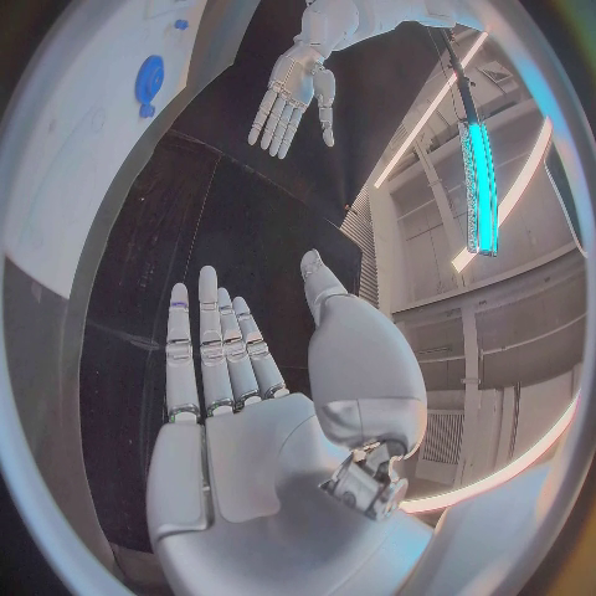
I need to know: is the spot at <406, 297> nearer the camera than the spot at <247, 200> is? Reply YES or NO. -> NO
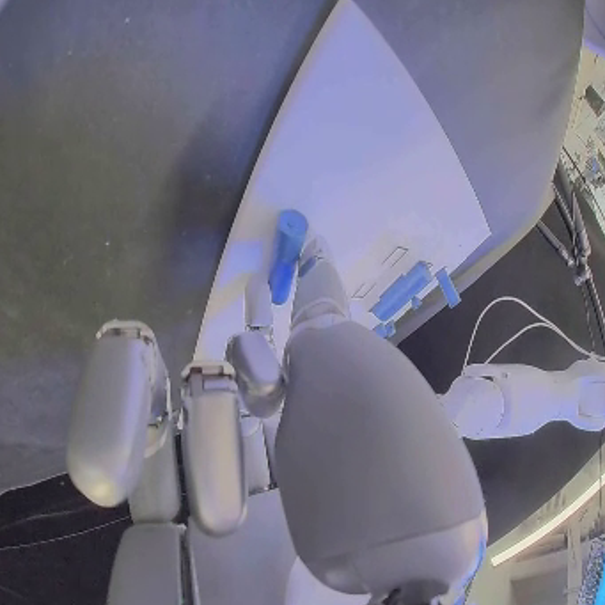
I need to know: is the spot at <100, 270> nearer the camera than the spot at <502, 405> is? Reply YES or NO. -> YES
